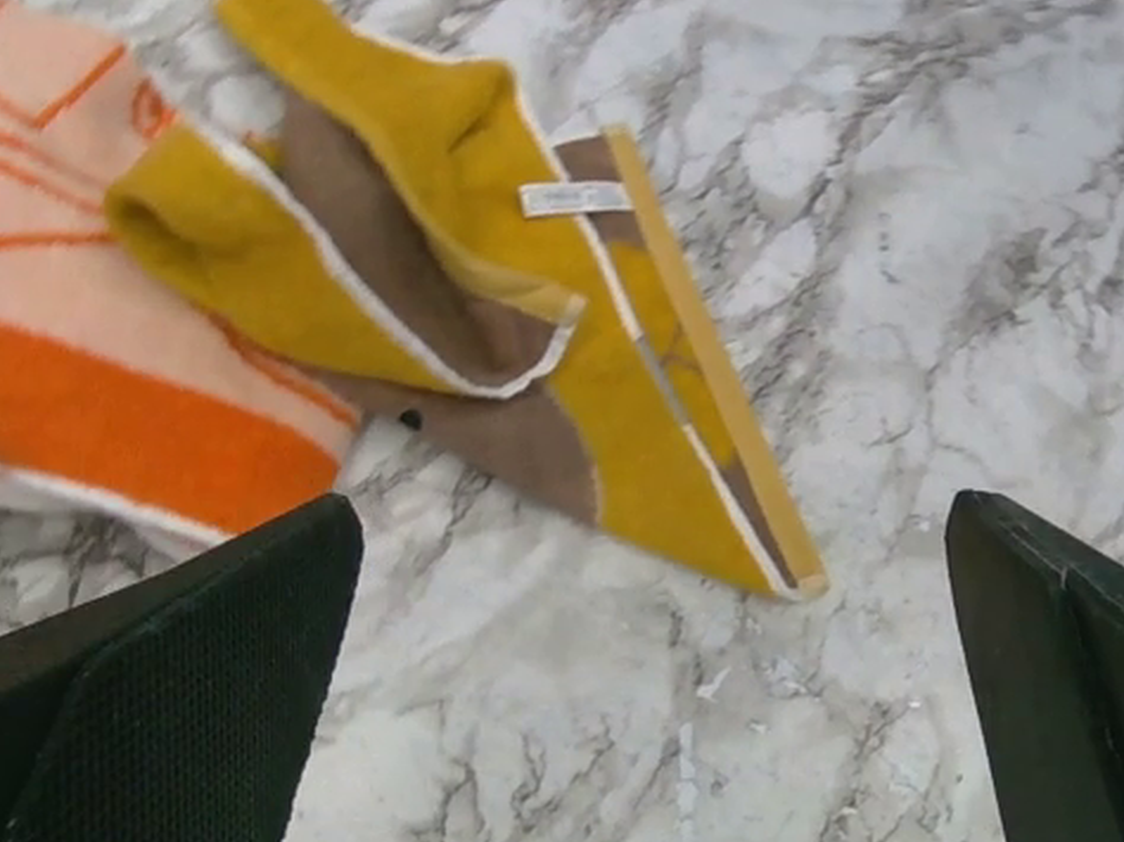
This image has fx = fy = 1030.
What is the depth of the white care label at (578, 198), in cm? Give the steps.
Physical size ≈ 5.3 cm
Edge pixels: (520, 201), (627, 196)
Apparent size = √((627 − 520)² + (201 − 196)²) = 107 px
Distance = focal length × physical size ÷ apparent size = 1030 × 5.3 ÷ 107 = 51.0 cm
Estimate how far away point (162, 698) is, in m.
0.094
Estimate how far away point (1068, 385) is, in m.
0.544
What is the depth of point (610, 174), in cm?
50.3
